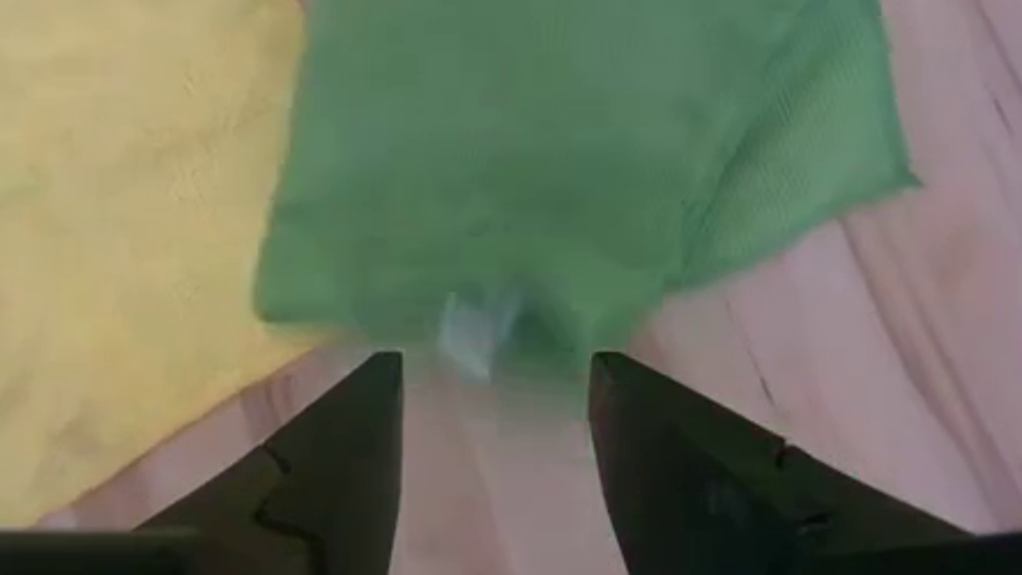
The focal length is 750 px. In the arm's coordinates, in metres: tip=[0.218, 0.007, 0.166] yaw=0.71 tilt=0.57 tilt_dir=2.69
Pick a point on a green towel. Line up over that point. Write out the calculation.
Green towel: at (590, 187)
Spot straight below the gripper: (570, 373)
Error right in the image ≈ 0.010 m
Error up in the image ≈ 0.068 m
Image right, in the arm's axes = (cos(yaw), sin(yaw)) = (cos(0.71), sin(0.71)) = (0.758, 0.652)
Image up, in the arm's axes = (-sin(yaw), cos(yaw)) = (-0.652, 0.758)
Move = error right · image right + error up · image up = 0.010 · (0.758, 0.652) + 0.068 · (-0.652, 0.758) = (-0.037, 0.058) m
Target = tip + move = (0.218, 0.007) + (-0.037, 0.058) = (0.181, 0.065) m
Length of the move = √((-0.037)² + 0.058²) = 0.069 m
Lined up before the move (within 0.02 m)? 0.069 ≥ 0.02, so no
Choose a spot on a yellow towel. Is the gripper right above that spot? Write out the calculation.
Yellow towel: at (12, 150)
Spot straight below the gripper: (570, 373)
Error right in the image ≈ -0.259 m
Error up in the image ≈ 0.104 m
Image right, in the arm's axes = (cos(yaw), sin(yaw)) = (cos(0.71), sin(0.71)) = (0.758, 0.652)
Image up, in the arm's axes = (-sin(yaw), cos(yaw)) = (-0.652, 0.758)
Move = error right · image right + error up · image up = -0.259 · (0.758, 0.652) + 0.104 · (-0.652, 0.758) = (-0.264, -0.090) m
Target = tip + move = (0.218, 0.007) + (-0.264, -0.090) = (-0.046, -0.083) m
Length of the move = √((-0.264)² + (-0.090)²) = 0.279 m
Lined up (within 0.02 m)? 0.279 ≥ 0.02, so no
